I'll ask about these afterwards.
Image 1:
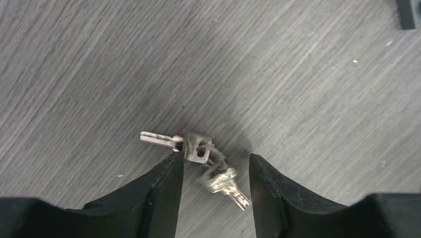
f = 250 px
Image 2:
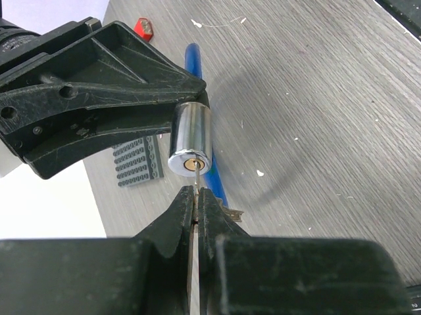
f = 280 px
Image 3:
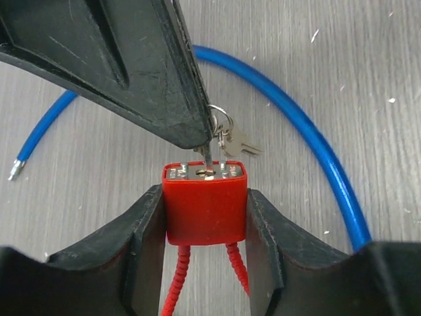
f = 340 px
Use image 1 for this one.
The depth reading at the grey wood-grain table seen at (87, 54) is 13.6 centimetres.
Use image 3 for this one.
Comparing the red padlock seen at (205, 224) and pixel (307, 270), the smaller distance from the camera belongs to pixel (307, 270).
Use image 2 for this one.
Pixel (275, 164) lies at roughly 32.6 centimetres from the camera.
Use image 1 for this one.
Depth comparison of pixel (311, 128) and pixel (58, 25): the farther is pixel (311, 128).
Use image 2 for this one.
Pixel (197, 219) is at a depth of 10.4 centimetres.
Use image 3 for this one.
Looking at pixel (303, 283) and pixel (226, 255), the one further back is pixel (226, 255).
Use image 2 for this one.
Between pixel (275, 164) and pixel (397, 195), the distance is 12.1 centimetres.
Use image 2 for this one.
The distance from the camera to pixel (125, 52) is 19.4 centimetres.
